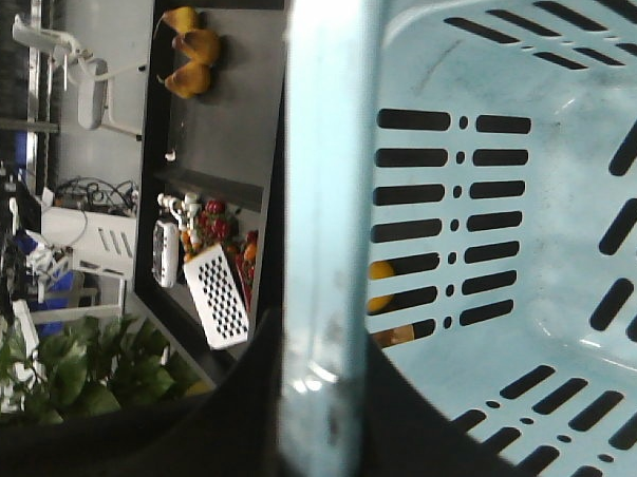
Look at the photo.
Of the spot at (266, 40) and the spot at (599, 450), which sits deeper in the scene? the spot at (266, 40)
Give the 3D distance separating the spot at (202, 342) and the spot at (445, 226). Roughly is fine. 1.07 m
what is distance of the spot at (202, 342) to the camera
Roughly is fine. 1.25 m
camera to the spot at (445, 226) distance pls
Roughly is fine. 0.27 m
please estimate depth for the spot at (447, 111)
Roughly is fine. 0.25 m
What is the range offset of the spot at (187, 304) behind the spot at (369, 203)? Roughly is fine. 1.30 m
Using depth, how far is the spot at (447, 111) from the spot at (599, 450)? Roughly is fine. 0.16 m
